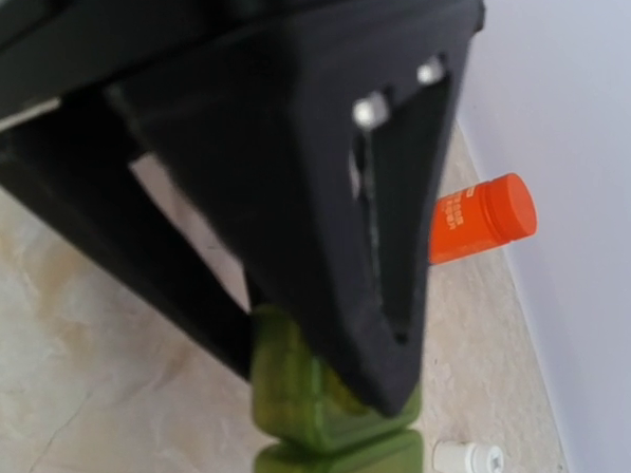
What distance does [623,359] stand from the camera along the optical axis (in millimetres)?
570

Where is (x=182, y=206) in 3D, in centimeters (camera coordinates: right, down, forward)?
(-7.6, -1.7, 30.5)

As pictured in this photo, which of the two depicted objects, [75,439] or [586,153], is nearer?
[75,439]

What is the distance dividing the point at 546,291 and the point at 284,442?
594mm

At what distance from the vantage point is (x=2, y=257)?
0.223m

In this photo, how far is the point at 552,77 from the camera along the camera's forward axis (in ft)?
1.883

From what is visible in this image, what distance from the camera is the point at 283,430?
95mm

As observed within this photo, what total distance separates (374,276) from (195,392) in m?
0.205

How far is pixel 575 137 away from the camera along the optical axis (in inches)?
22.43

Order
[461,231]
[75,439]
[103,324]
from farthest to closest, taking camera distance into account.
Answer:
[461,231]
[103,324]
[75,439]

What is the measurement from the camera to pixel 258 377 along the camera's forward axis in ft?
0.329

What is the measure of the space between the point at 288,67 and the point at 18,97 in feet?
0.130

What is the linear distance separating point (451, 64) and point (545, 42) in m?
0.577

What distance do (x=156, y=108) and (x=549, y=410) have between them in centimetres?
65.6

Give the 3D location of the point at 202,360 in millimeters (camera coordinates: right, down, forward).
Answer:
(-61, 67, 285)

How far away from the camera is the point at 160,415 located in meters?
0.258

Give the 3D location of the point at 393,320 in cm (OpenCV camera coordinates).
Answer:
(1.5, 1.6, 10.0)

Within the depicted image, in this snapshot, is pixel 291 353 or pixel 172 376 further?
pixel 172 376

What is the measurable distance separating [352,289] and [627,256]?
1.932 ft

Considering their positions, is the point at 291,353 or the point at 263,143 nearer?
the point at 263,143

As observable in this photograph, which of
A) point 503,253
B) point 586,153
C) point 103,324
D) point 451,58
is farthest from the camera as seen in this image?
point 503,253

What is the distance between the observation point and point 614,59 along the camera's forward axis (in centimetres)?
52.7

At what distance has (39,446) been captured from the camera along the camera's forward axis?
21.1 cm
